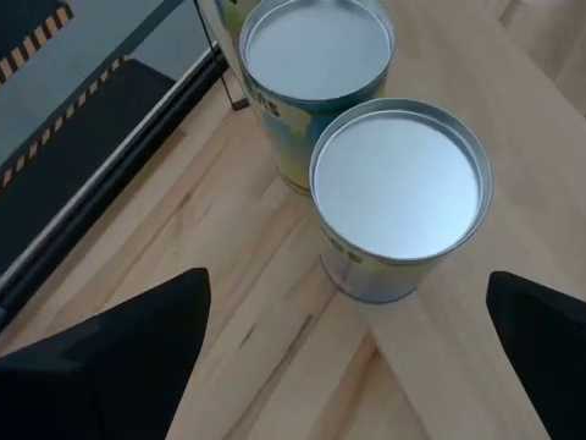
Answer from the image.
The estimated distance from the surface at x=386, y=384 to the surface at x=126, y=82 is 157.7 cm.
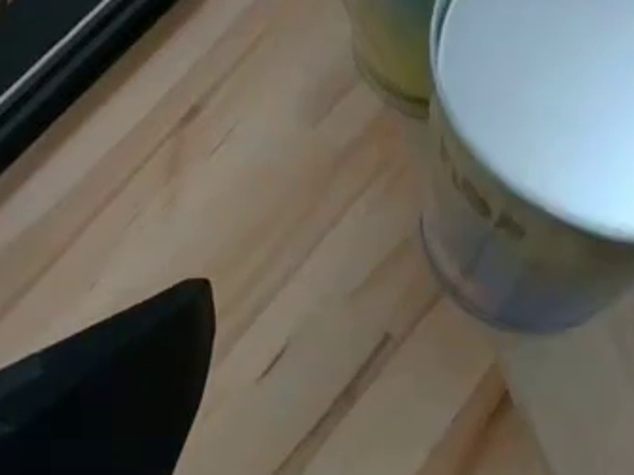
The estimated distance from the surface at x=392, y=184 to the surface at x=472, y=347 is 10.1 cm.
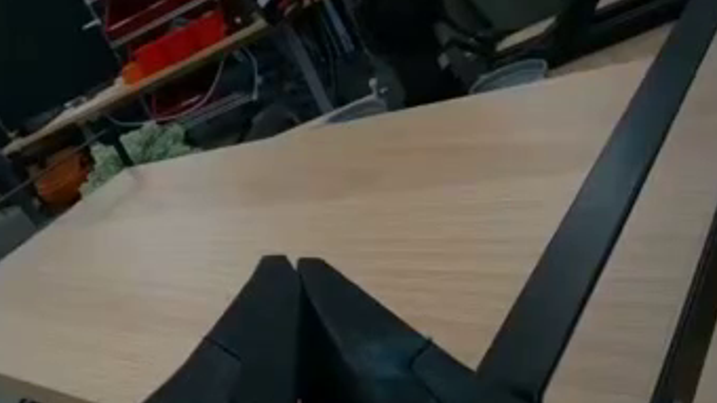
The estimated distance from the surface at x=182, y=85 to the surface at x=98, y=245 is 310.5 cm.
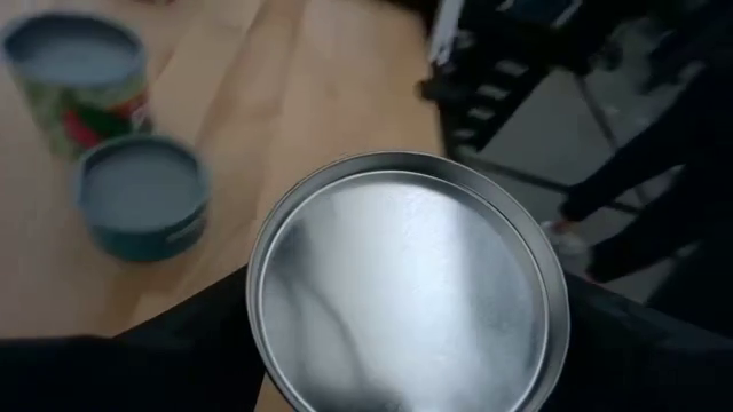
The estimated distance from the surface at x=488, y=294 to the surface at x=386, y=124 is 26.9 cm.
